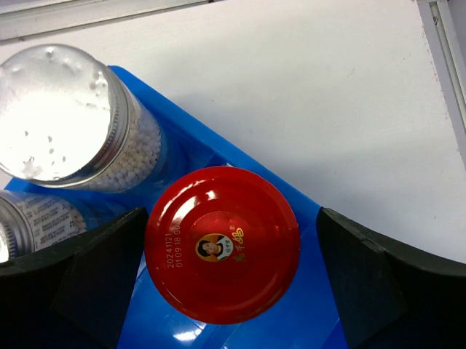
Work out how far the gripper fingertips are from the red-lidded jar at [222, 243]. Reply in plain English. Straight-line range from the fingertips to the red-lidded jar at [222, 243]: 32 mm.
